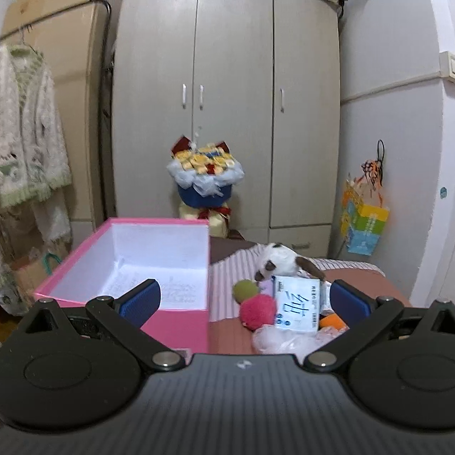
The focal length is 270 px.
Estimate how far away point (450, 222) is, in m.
0.642
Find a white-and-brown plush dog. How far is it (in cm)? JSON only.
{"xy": [280, 261], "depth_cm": 44.9}
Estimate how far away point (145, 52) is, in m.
0.900
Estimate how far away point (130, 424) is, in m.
0.036
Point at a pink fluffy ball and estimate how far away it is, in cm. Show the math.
Position in the image: (258, 310)
Edge pixels: (239, 317), (276, 306)
Span in pixels = sqrt((276 - 239)^2 + (317 - 306)^2) = 39 px
True span: about 5.6 cm
Depth = focal length * true span / span in pixels = 270 * 5.6 / 39 = 38.8 cm
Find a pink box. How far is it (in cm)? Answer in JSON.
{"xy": [127, 251], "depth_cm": 50.4}
